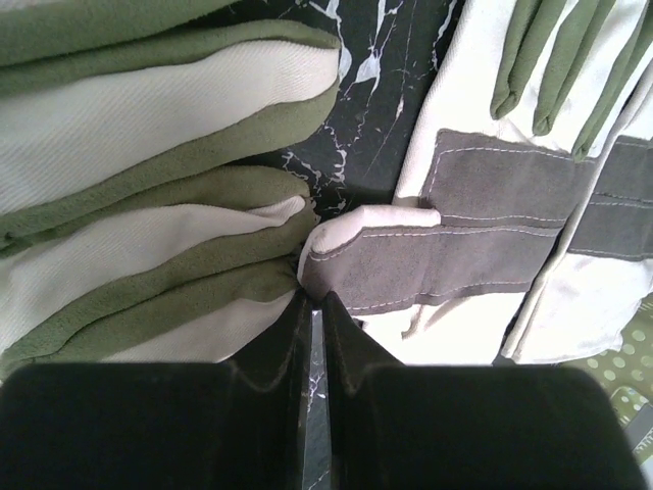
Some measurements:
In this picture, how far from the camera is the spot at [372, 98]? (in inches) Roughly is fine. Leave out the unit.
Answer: 5
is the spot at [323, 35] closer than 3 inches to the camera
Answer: no
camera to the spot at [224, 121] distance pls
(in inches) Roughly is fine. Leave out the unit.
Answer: 4
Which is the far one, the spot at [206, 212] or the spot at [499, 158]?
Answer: spot at [499, 158]
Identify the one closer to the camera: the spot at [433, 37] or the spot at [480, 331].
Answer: spot at [433, 37]
